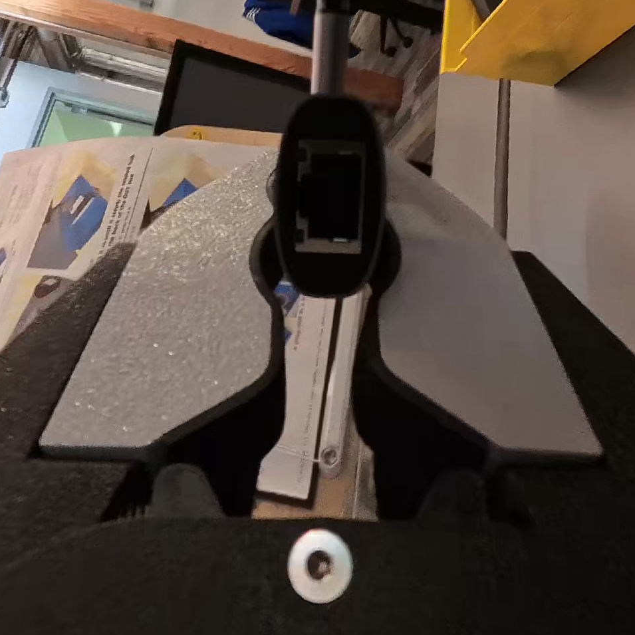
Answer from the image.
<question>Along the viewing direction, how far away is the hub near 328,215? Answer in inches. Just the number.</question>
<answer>3.0</answer>
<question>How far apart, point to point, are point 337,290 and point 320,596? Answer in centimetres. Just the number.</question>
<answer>3.7</answer>
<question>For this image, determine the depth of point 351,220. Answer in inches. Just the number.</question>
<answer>3.0</answer>
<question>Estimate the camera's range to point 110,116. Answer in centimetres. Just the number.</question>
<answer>410.3</answer>
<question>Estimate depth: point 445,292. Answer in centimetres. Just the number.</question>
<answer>8.6</answer>
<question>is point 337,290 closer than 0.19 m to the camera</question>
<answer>Yes.</answer>
